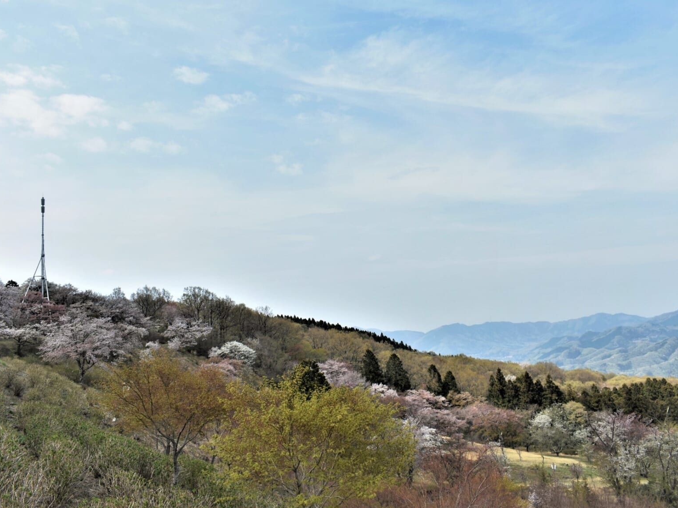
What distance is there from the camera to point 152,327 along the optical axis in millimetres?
53301

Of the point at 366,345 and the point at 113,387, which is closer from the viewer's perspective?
the point at 113,387

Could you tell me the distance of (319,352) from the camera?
210 ft

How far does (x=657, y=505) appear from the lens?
28.3 meters

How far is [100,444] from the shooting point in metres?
13.4

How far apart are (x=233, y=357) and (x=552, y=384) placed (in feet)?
158

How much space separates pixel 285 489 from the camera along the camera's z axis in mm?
16312

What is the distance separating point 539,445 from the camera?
2090 inches

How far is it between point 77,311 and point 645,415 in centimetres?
7341

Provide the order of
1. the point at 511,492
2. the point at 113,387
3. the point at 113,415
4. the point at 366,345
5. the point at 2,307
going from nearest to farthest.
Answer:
the point at 113,387 < the point at 113,415 < the point at 511,492 < the point at 2,307 < the point at 366,345

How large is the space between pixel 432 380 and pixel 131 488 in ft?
187

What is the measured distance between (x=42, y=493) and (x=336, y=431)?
10.3 m

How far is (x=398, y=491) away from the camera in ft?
83.6

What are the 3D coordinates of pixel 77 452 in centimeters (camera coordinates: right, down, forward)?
(-774, 589, 1200)

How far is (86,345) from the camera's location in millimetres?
31264

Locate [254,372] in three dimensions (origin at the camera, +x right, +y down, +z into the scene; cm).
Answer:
(-1067, 1503, 5131)

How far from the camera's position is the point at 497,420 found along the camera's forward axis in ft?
165

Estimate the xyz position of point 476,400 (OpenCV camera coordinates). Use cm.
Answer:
(1979, 2115, 5840)

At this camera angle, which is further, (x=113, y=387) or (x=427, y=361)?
(x=427, y=361)

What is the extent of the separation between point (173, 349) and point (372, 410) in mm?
30366

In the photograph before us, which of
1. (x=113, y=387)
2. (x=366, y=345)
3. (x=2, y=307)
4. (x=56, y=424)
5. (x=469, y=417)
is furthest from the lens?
(x=366, y=345)

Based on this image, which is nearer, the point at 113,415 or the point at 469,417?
the point at 113,415

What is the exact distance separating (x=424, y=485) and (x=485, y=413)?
27781 mm
